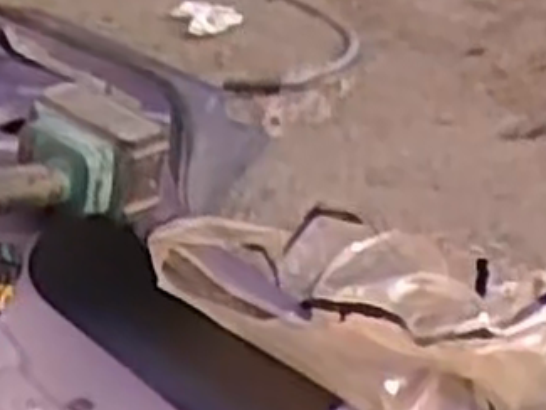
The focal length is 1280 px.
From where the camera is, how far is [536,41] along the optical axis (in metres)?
1.745

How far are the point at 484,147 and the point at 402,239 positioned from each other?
0.490 m

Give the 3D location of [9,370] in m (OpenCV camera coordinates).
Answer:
(-0.162, 0.102, 0.792)

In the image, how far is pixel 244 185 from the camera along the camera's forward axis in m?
1.380

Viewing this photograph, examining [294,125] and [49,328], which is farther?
[294,125]

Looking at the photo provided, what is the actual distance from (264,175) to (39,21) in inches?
11.89

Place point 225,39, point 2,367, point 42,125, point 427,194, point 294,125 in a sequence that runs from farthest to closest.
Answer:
point 225,39, point 294,125, point 427,194, point 42,125, point 2,367

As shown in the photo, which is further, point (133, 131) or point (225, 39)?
point (225, 39)

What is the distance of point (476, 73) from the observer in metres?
1.670

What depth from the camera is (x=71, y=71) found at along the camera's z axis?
128.2 centimetres

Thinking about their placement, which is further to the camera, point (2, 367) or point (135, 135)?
point (135, 135)

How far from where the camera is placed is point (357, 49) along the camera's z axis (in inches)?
66.96

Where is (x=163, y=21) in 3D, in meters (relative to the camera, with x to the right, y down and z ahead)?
(-0.159, -0.269, 1.882)

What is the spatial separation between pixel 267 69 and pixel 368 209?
46.7 cm

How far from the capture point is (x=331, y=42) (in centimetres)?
182.9

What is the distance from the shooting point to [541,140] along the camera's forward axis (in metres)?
1.473

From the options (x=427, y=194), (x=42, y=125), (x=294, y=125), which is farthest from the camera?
(x=294, y=125)

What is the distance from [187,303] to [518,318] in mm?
238

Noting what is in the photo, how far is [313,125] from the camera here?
5.003 feet

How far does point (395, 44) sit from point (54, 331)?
1.041 metres

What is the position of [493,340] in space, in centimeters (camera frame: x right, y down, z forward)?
(14.2, 8.7, 82.1)

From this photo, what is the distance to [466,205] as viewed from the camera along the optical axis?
132.2 centimetres

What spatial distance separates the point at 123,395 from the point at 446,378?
0.210 metres
